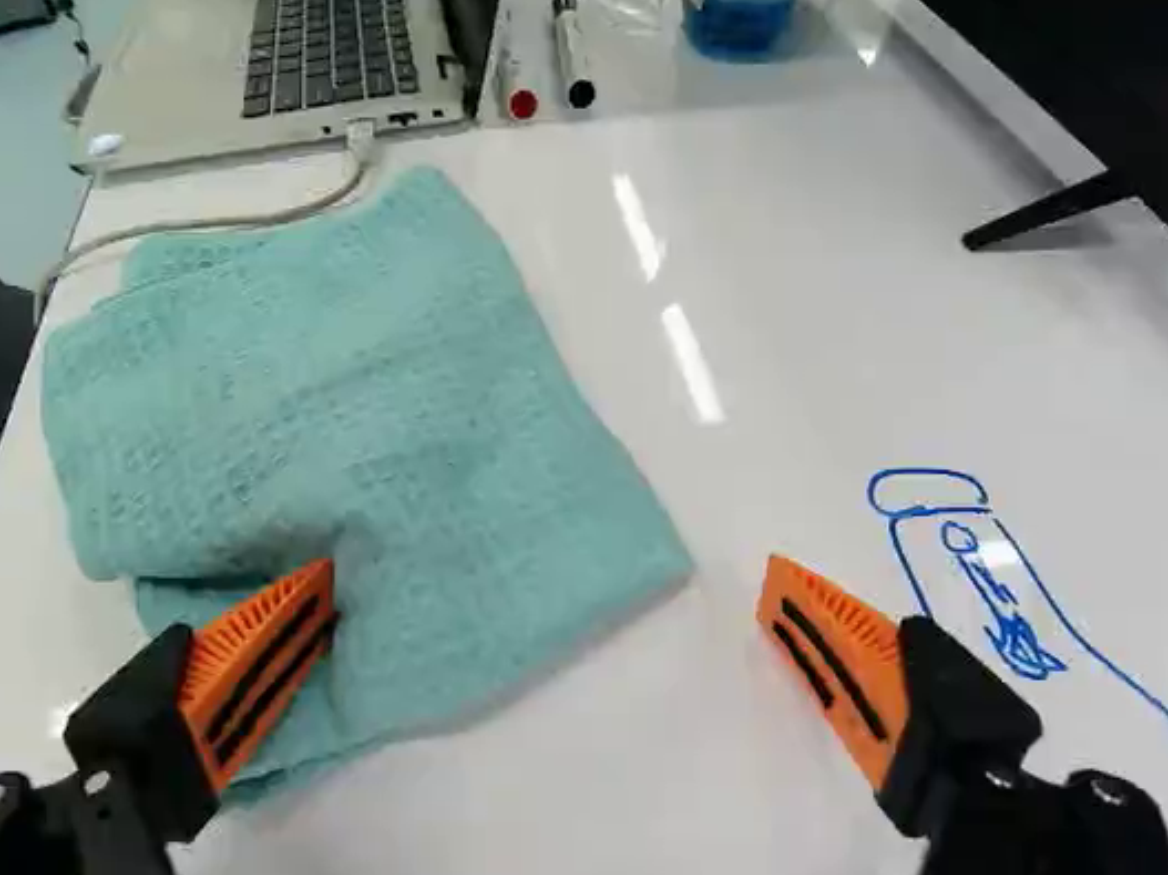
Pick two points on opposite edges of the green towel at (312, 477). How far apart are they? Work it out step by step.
True size ~ 16.4 cm
Endpoints: (135, 584), (549, 335)
Apparent size = sqrt((549 - 135)**2 + (584 - 335)**2) = 483 px
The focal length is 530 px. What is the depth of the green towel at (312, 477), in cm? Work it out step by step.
Distance from the camera = focal length * true size / apparent size = 530 * 16.4 / 483 = 18.0 cm
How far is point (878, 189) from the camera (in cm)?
28.3
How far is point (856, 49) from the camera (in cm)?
35.5
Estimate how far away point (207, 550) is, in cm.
15.9
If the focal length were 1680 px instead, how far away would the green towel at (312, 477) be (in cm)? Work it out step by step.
Distance from the camera = focal length * true size / apparent size = 1680 * 16.4 / 483 = 57.0 cm
